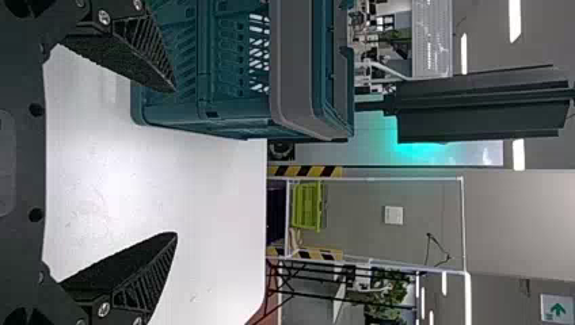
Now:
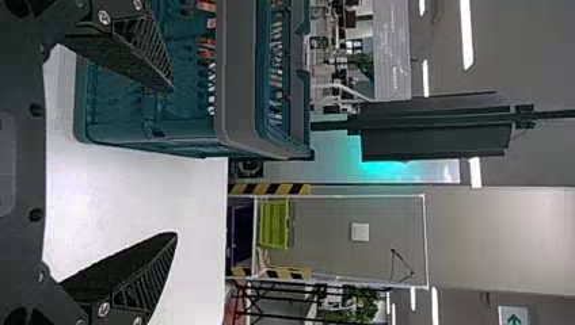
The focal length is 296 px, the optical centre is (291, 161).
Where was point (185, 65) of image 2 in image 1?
[235, 43]
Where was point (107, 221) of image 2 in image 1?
[162, 201]
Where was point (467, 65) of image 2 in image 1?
[513, 37]
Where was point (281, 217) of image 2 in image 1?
[313, 199]
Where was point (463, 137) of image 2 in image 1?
[510, 116]
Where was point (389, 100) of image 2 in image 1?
[427, 79]
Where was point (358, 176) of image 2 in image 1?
[391, 158]
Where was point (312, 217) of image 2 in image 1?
[344, 199]
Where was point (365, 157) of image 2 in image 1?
[402, 139]
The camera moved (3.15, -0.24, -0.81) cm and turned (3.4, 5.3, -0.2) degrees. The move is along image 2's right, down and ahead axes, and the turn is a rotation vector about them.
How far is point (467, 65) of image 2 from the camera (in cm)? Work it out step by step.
Match in image 1: (513, 37)
Lens distortion: small
With the camera's turn undone = (513, 37) rotated by (-3.4, -5.3, 0.2) degrees = (469, 65)
Disparity in x = 469 - 467 = 2 px, too small to triangulate
Depth ≈ 402.4 cm
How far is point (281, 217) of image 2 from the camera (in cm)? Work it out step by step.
Match in image 1: (313, 199)
Lens distortion: small
With the camera's turn undone = (313, 199) rotated by (-3.4, -5.3, 0.2) degrees = (285, 217)
Disparity in x = 285 - 281 = 4 px, too small to triangulate
Depth ≈ 197.9 cm
